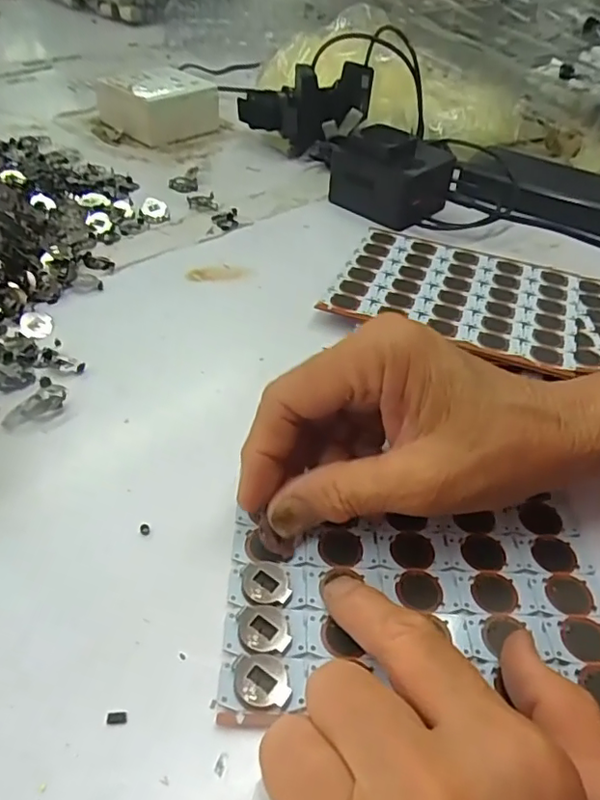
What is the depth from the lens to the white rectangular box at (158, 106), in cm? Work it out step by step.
Opposite edges: (99, 116), (219, 94)
Physical size across the view ≈ 12.0 cm
Size in the image = √((219 − 99)² + (116 − 94)²) = 122 px
Focal length ≈ 570 px
Depth = focal length × physical size / size in the image = 570 × 12.0 / 122 = 56.1 cm
